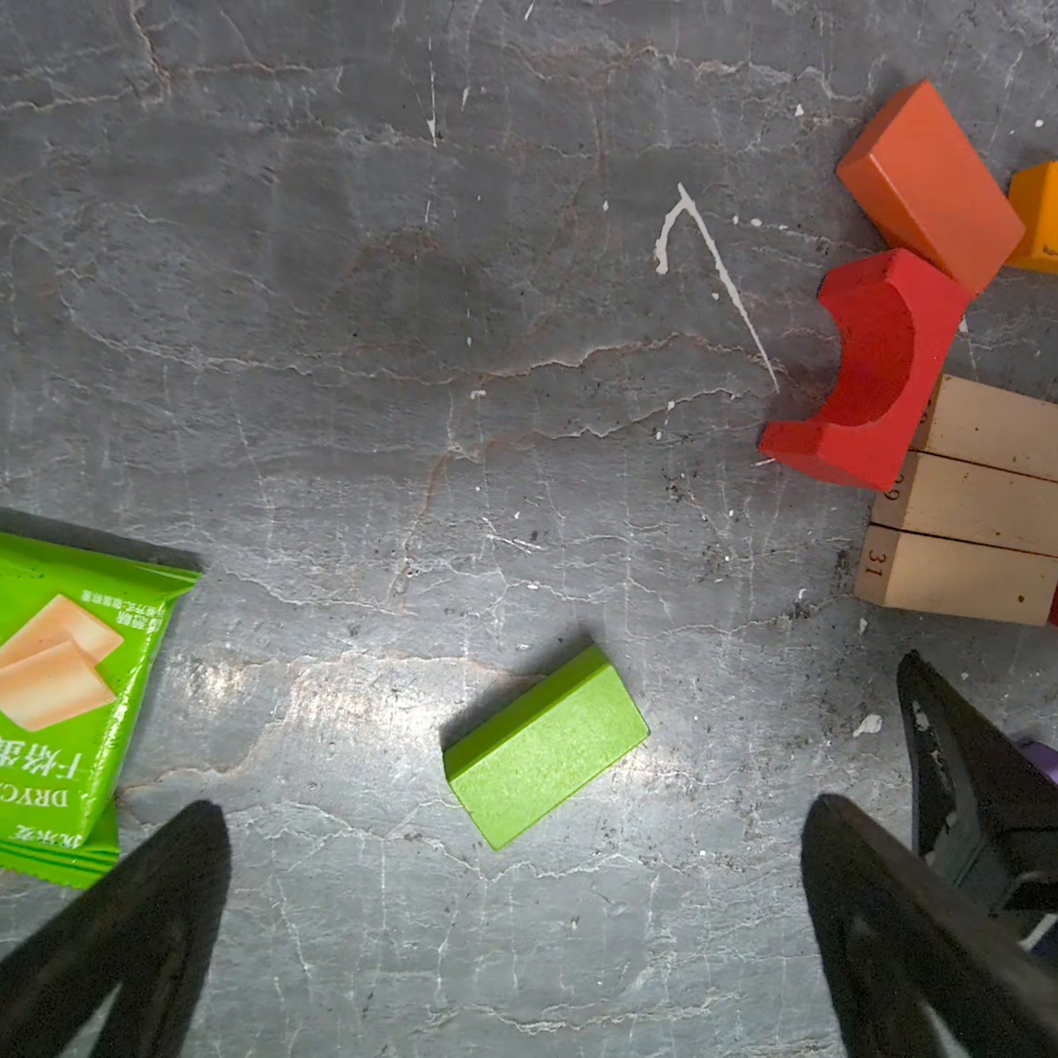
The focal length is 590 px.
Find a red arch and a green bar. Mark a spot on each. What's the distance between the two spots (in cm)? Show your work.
Red arch: pixel (872, 367), depth ≈ 18.8 cm
Green bar: pixel (547, 746), depth ≈ 18.2 cm
Difference in the image plane ≈ 15.1 cm
Depth difference = 18.8 − 18.2 = 0.6 cm
Distance = √(difference in the image plane² + depth difference²) = √(15.1² + 0.6²) = 15.1 cm
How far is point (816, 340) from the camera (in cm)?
19.9
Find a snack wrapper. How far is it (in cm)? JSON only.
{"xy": [39, 697], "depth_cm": 14.9}
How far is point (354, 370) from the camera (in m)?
0.169
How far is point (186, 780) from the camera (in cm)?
17.5
